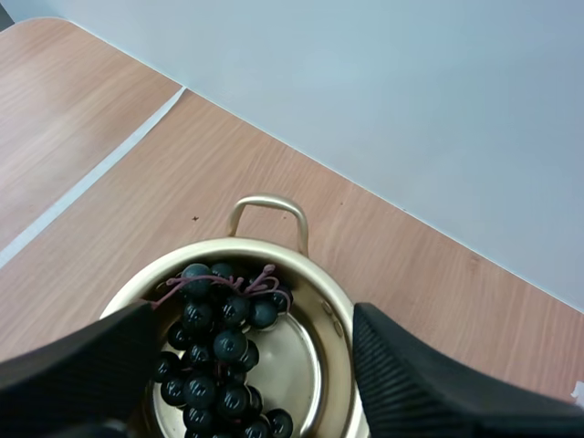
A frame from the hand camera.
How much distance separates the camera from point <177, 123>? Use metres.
0.362
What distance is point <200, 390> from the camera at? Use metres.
0.191
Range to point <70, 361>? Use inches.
2.9
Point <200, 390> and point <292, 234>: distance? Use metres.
0.158
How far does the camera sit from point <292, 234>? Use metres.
0.318
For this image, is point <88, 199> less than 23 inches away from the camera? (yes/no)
yes
